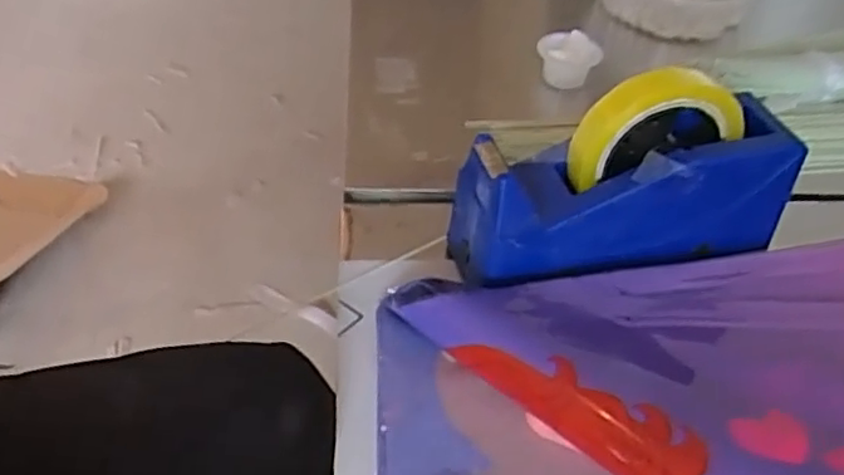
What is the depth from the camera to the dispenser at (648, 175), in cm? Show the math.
Edge pixels: (455, 194), (806, 147)
Physical size across the line of sight ≈ 21.6 cm
Size in the image = √((806 − 455)² + (194 − 147)²) = 354 px
Focal length ≈ 760 px
Distance = focal length × physical size ÷ size in the image = 760 × 21.6 ÷ 354 = 46.4 cm
